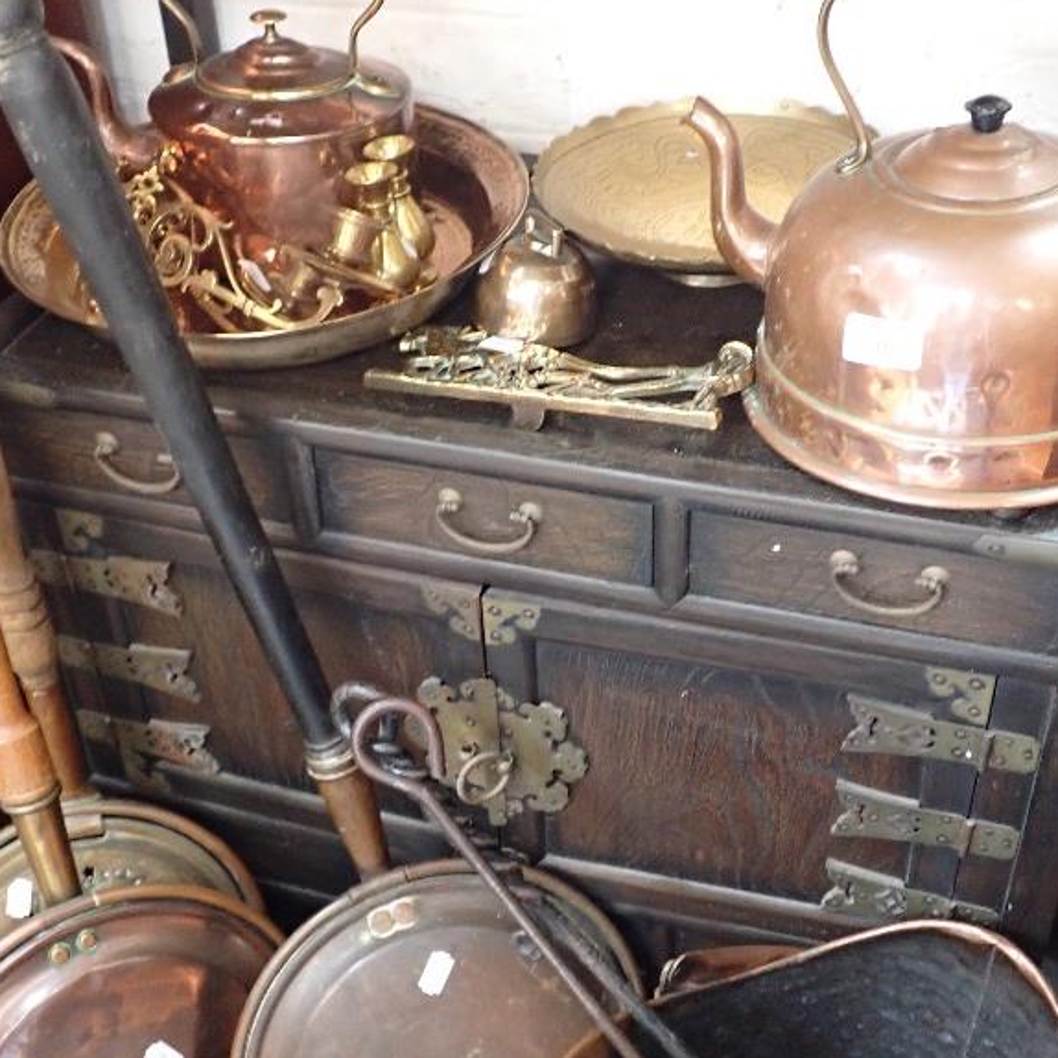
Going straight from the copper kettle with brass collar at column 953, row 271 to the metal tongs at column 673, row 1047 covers 1.6 ft.
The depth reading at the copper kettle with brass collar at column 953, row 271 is 4.5 ft.
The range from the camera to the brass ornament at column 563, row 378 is 5.0 ft.
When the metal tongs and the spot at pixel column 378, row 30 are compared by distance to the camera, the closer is the metal tongs.
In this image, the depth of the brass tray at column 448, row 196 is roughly 5.6 ft.
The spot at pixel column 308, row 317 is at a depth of 5.1 ft.
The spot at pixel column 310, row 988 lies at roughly 5.4 ft from the camera.
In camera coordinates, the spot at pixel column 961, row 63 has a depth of 5.5 ft.
